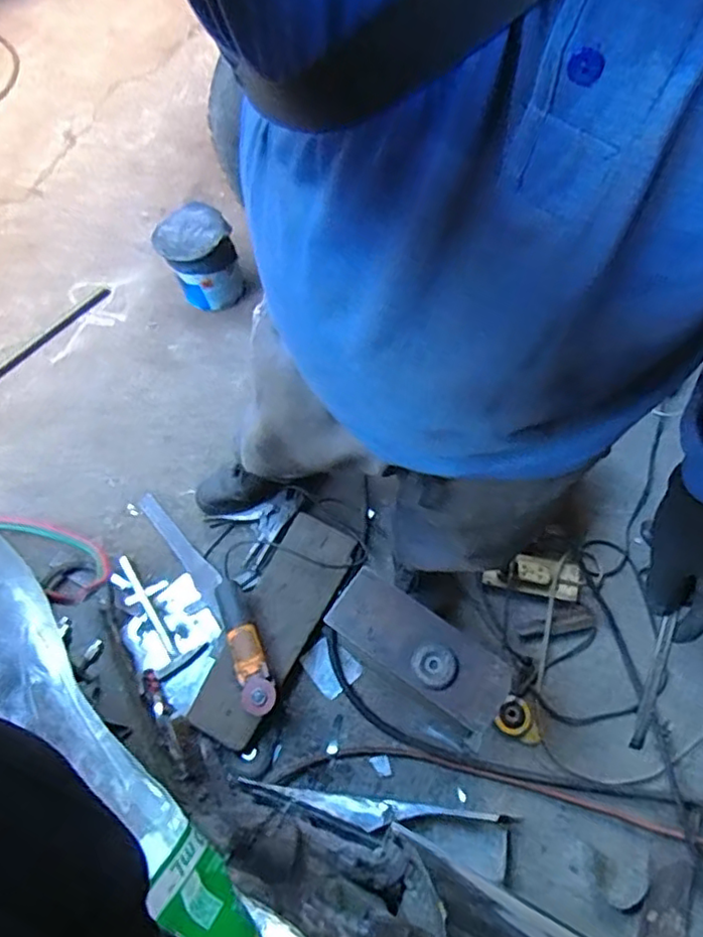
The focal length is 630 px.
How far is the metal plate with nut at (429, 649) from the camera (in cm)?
108.7
